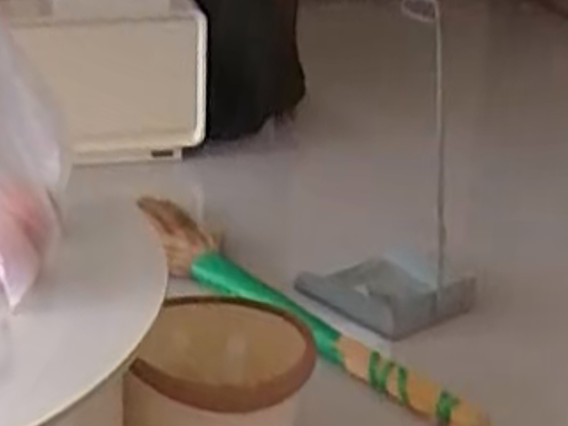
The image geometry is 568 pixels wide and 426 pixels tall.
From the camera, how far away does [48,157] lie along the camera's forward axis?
1.139 m

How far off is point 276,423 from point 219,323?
0.527ft

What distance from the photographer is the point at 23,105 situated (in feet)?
3.650

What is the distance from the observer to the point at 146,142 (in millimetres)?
2389

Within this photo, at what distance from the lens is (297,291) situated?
6.481 feet

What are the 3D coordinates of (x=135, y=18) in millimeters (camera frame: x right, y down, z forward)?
(-335, -441, 2422)

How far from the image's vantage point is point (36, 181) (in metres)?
1.127

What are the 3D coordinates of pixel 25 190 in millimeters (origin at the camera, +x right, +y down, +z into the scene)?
(-266, -23, 1090)

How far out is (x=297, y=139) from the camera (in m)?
2.473

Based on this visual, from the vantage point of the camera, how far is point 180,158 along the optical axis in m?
2.416

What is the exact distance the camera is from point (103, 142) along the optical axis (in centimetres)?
249.3

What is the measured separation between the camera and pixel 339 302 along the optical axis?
1894 millimetres

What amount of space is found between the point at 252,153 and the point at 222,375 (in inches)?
41.19

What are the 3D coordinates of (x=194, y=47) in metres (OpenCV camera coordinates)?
(-0.193, -0.358, 2.320)

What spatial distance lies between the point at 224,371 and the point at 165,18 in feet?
4.006

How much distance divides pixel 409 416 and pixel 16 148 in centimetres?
79.4
